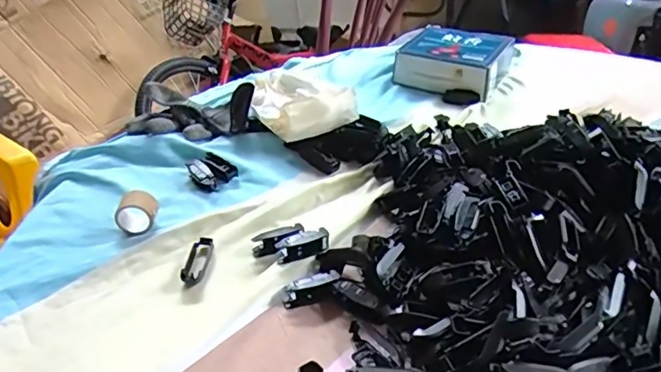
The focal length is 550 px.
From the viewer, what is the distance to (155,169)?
62.0 cm

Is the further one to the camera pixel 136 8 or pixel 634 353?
pixel 136 8

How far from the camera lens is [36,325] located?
41.9 centimetres

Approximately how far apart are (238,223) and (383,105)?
33.2 cm

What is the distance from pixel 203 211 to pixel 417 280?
226 mm

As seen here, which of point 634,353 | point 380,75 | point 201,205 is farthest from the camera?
point 380,75

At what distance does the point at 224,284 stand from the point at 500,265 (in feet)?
0.74

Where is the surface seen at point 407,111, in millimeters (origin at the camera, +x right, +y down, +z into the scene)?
(106, -102, 749)

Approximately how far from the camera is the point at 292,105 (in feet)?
2.06

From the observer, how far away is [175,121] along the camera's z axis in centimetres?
66.8

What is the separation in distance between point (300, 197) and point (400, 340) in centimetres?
19.9

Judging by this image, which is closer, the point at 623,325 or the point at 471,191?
the point at 623,325

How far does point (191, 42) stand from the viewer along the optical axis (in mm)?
2355

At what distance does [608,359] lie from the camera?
0.35 m

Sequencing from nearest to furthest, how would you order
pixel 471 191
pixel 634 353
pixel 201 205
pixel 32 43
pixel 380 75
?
pixel 634 353 → pixel 471 191 → pixel 201 205 → pixel 380 75 → pixel 32 43

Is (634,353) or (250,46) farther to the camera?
(250,46)

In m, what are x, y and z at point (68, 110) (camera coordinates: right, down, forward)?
(-1.058, -0.307, 2.238)

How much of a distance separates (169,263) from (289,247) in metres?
0.11

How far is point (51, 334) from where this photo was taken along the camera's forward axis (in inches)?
16.21

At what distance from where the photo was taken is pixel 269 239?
489 mm

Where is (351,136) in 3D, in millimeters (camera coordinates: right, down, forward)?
(25, -57, 635)

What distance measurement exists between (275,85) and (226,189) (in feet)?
0.62

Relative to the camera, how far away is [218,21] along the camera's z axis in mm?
2375
